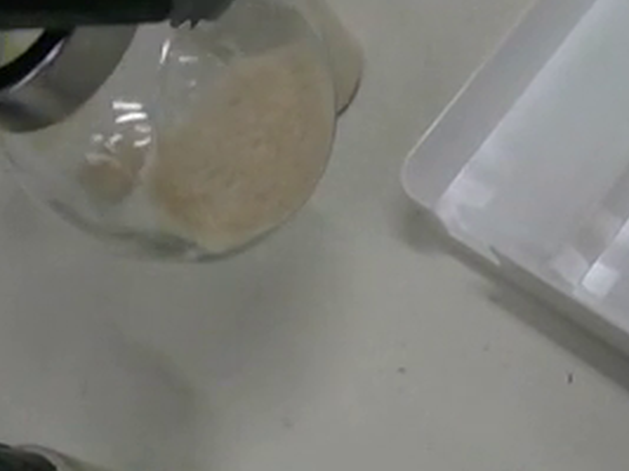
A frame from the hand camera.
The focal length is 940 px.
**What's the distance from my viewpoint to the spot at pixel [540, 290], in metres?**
0.362 m.

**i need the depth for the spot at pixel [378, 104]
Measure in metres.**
0.460 m.

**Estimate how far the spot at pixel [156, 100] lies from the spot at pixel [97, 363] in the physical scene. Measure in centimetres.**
22.8 cm.

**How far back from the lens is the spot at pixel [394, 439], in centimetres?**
38.0 cm.

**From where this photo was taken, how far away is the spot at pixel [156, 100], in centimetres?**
27.2 cm.

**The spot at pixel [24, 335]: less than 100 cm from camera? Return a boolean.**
True

